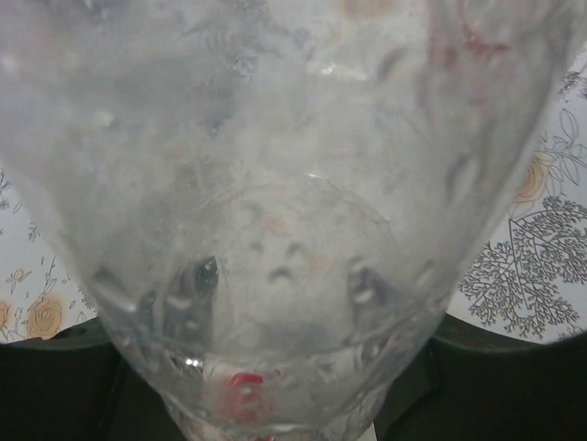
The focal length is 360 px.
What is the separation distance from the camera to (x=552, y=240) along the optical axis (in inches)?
7.62

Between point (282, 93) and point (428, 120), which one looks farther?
point (282, 93)

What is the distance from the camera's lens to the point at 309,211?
0.229m

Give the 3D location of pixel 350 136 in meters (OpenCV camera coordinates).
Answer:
(0.043, -0.059, 0.241)

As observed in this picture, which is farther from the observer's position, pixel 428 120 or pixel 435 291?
pixel 428 120

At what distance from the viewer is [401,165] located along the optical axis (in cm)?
22.6

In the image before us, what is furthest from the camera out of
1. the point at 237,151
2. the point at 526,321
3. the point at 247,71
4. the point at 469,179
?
the point at 247,71

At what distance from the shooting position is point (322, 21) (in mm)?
279

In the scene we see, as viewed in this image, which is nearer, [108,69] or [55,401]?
[55,401]

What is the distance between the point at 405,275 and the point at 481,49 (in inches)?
6.71

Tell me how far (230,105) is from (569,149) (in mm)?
222

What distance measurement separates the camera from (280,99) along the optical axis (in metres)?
0.264

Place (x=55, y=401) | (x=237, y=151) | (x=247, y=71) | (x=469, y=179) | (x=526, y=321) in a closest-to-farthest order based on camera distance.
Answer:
1. (x=55, y=401)
2. (x=526, y=321)
3. (x=469, y=179)
4. (x=237, y=151)
5. (x=247, y=71)

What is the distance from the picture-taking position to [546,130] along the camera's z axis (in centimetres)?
21.4

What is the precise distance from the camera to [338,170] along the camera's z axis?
23.5cm

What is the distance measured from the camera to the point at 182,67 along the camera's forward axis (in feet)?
0.936

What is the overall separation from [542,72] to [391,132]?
0.366 feet

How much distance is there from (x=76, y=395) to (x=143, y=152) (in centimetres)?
22.8

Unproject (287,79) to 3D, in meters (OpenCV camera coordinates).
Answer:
(0.001, -0.108, 0.270)

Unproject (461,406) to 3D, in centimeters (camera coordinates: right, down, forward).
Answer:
(3.2, 3.3, 6.5)

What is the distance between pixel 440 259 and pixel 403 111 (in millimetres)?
102

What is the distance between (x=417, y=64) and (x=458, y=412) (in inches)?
9.59

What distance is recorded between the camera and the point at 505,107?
22.9 cm
